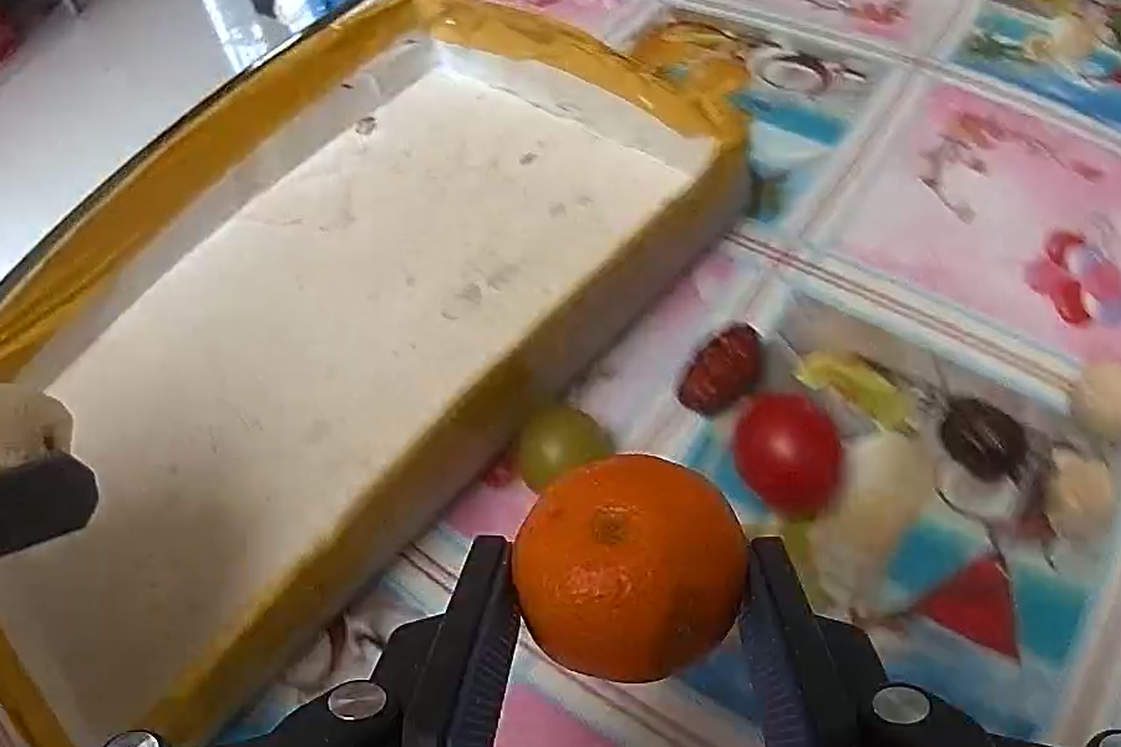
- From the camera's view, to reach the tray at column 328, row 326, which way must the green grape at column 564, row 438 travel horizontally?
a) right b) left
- b
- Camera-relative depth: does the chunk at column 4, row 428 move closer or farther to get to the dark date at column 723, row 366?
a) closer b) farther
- b
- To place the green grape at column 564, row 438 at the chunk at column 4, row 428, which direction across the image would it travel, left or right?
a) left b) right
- a
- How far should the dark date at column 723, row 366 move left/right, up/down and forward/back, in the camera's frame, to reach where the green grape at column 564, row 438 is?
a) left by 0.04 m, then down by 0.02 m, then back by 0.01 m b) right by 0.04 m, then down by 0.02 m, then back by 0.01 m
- a
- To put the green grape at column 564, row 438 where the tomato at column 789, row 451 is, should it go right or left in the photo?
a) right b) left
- a
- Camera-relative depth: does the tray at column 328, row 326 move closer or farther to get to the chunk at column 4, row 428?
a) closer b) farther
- a
